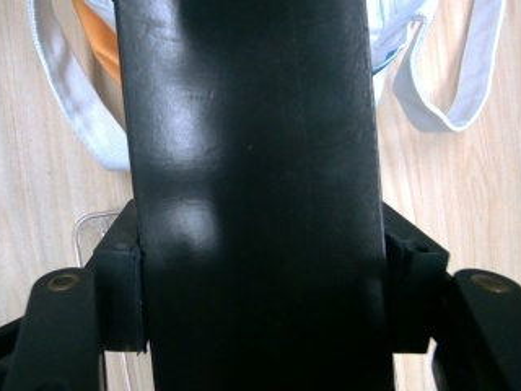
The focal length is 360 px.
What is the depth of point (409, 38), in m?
0.179
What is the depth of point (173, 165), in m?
0.073
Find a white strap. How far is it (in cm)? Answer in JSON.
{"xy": [98, 129], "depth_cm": 20.4}
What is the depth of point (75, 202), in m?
0.235
